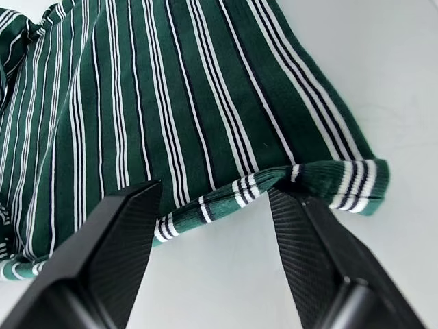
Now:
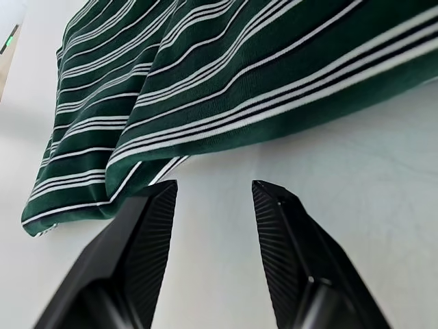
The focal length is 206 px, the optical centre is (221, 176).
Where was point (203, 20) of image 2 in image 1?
moved
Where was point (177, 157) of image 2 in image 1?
moved
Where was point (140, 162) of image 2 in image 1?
moved
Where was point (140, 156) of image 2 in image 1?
moved
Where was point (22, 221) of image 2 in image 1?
out of view
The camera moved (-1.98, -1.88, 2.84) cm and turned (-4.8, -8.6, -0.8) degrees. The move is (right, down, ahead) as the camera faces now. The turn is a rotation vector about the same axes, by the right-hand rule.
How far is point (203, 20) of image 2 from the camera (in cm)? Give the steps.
Match in image 1: it moved, so can't triangulate
Depth ≈ 13.9 cm
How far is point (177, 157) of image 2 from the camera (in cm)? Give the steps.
Match in image 1: it moved, so can't triangulate
Depth ≈ 12.8 cm
